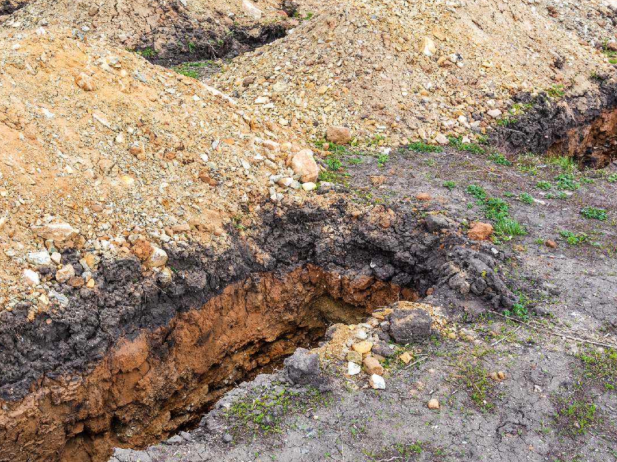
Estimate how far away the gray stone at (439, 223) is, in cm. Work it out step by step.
Edges: (427, 229), (455, 222)
Physical span ~ 31.6 cm
Apparent span = sqrt((455 - 427)**2 + (229 - 222)**2) = 29 px
Focal length ~ 550 px
Distance = focal length * physical span / apparent span = 550 * 31.6 / 29 = 599.3 cm
